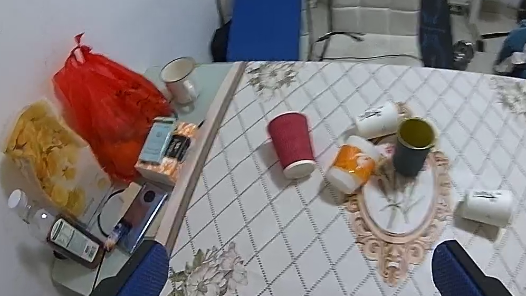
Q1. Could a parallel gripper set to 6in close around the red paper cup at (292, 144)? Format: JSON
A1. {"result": true}

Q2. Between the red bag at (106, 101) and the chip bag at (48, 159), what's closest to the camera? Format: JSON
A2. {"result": "chip bag"}

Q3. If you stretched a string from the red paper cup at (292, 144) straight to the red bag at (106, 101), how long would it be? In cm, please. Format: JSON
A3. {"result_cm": 41.6}

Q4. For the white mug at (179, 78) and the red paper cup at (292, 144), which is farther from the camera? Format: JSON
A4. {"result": "white mug"}

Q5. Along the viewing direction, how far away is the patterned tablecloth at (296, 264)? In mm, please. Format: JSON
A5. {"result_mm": 542}

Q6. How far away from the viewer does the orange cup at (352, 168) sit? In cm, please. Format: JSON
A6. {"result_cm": 57.4}

